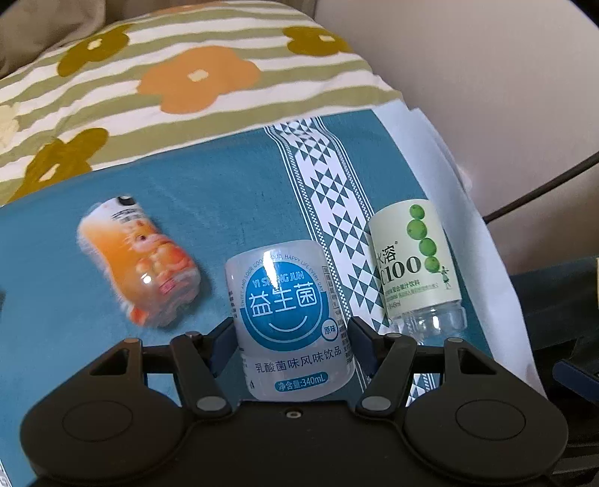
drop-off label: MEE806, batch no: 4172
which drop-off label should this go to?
MEE806
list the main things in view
three drink containers, blue cloth, striped floral fabric, black gripper, dark cable
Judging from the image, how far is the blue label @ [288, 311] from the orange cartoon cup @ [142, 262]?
Roughly 9.4 cm
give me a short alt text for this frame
Black gripper at three drink containers on blue cloth
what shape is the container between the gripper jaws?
It's roughly cylindrical with rounded edges.
